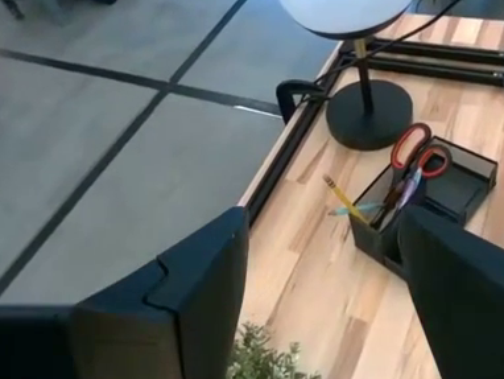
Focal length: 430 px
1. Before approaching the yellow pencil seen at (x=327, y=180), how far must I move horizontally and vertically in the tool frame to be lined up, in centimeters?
3.8 cm to the right, 15.5 cm down.
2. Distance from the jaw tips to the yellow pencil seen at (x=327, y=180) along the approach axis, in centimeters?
Roughly 38.7 cm.
